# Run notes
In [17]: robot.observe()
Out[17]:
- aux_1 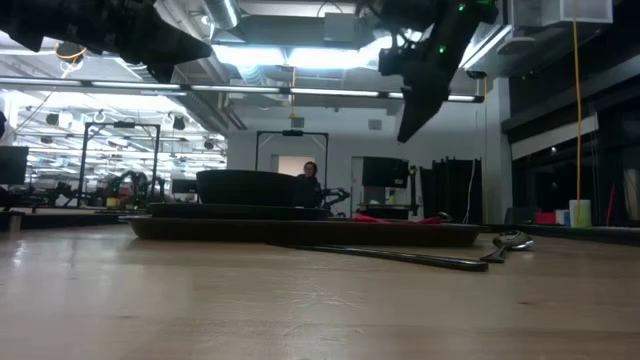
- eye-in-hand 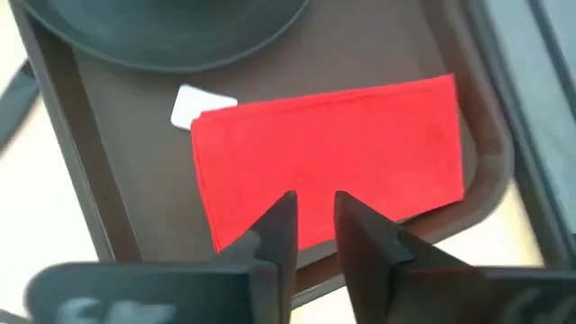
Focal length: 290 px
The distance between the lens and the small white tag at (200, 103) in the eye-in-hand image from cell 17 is 246 millimetres.
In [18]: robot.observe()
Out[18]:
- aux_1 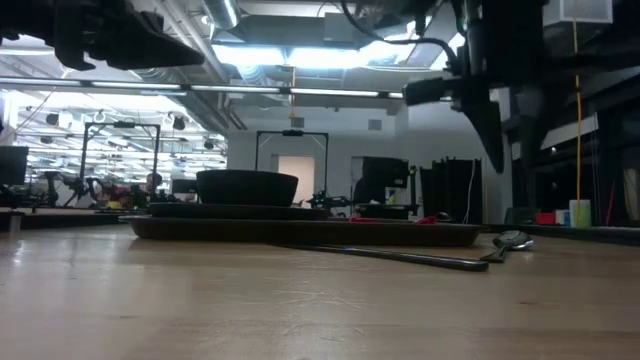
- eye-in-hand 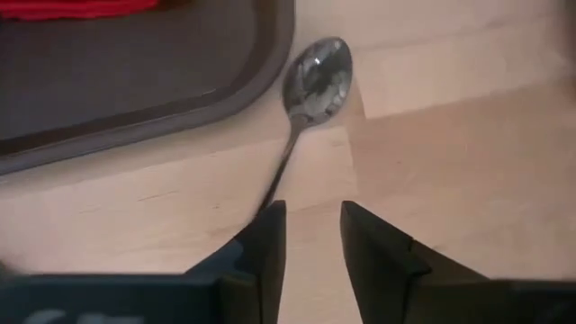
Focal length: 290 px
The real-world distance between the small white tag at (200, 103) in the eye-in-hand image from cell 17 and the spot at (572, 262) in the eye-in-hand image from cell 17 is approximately 370 millimetres.
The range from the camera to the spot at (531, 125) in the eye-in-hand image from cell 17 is 274 millimetres.
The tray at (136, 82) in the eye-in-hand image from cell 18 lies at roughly 176 millimetres from the camera.
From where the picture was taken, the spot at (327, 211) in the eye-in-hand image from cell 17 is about 237 millimetres away.
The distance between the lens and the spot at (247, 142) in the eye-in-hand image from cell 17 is 229 millimetres.
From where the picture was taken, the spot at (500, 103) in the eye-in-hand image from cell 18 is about 204 millimetres away.
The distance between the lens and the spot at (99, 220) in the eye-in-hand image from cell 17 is 206 millimetres.
